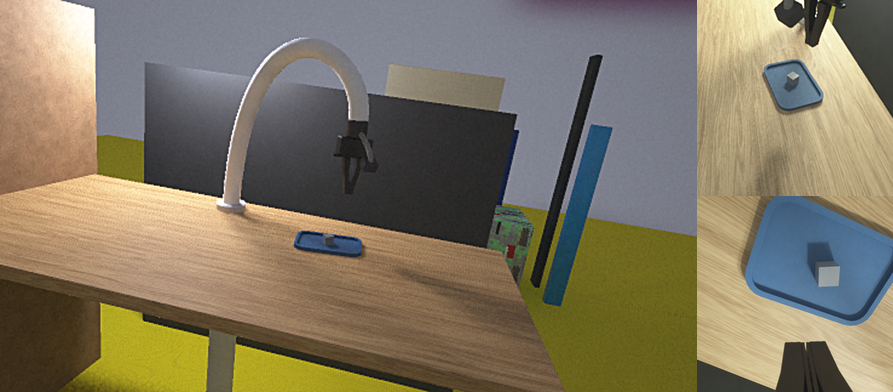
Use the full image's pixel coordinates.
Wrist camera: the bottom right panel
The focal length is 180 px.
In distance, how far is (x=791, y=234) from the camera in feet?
0.697

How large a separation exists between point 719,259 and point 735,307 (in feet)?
0.222

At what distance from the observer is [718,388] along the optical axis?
56.8 centimetres

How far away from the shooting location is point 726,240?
213 mm

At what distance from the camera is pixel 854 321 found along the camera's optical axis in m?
0.258

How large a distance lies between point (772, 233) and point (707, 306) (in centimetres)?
13.1

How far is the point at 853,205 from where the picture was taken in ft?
0.682

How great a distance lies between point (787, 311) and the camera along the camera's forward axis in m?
0.257

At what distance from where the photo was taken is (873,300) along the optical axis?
0.250 meters

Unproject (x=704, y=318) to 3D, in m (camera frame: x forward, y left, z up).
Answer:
(0.253, 0.126, -0.035)

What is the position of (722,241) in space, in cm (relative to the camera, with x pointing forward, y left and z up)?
(21.3, 8.5, 6.2)

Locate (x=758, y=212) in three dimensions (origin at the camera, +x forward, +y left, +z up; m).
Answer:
(0.203, 0.041, 0.091)

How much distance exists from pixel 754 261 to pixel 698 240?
70mm

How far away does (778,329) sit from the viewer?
26.8cm

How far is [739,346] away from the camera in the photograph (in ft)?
0.907
